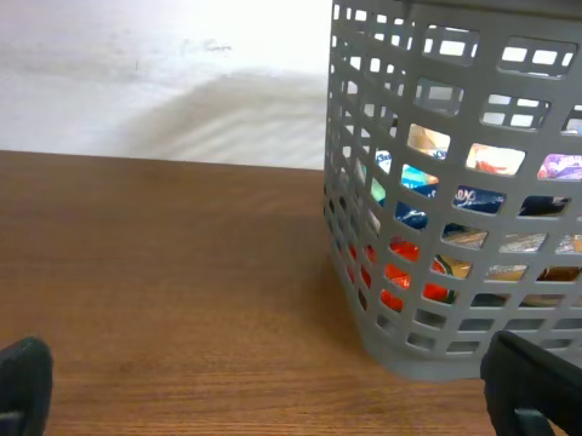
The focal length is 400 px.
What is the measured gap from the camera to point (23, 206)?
1.473ft

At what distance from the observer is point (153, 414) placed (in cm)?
25.4

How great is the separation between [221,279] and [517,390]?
0.32m

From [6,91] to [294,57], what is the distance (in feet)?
1.31

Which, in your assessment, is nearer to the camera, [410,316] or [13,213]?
[410,316]

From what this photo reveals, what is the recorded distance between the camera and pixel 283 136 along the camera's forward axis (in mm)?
603

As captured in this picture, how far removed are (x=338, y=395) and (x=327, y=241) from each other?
199 millimetres

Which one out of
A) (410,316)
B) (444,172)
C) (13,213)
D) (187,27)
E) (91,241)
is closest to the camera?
(444,172)

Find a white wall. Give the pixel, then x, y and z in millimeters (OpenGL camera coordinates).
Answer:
[115, 73], at (-240, 199, -534)

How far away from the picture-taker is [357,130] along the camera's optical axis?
278 millimetres

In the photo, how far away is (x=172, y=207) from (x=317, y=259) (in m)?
0.19

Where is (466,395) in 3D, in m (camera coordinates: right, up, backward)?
(0.131, -0.133, -0.293)

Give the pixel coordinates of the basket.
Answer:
[503,193]

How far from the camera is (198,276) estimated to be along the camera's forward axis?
0.38 meters

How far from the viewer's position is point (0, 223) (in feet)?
1.37

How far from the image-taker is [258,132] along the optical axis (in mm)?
596

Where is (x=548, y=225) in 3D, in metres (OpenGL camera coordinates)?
(0.132, -0.004, -0.201)

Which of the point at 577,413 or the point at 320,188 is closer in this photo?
the point at 577,413

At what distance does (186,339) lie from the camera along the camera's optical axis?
309mm
